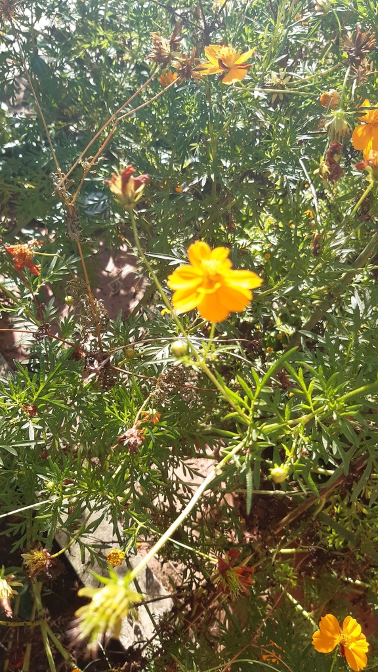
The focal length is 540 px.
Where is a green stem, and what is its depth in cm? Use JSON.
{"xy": [180, 325], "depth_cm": 32.2}
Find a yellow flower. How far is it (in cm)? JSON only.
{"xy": [211, 283], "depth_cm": 31.8}
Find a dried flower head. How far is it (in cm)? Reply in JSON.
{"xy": [104, 611], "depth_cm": 23.8}
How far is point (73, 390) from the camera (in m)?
0.49
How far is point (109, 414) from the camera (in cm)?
49.5
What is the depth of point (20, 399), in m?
0.46
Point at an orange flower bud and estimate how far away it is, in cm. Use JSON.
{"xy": [127, 186], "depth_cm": 33.9}
